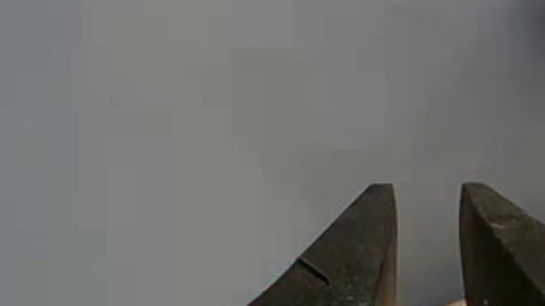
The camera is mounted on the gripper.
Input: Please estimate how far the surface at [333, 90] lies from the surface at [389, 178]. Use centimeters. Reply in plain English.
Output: Approximately 5.1 cm.
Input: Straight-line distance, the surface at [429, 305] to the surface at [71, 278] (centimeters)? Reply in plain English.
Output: Around 17.5 cm.
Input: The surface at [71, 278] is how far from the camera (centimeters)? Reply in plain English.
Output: Looks like 33.2 cm.
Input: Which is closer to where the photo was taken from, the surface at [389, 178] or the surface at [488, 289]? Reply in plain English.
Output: The surface at [488, 289], by the look of it.
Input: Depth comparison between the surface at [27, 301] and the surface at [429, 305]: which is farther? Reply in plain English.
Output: The surface at [27, 301] is farther.
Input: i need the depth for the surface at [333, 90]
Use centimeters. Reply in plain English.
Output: I'd estimate 30.9 cm.
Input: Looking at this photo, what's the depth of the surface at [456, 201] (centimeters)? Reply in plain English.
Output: It's about 28.8 cm away.
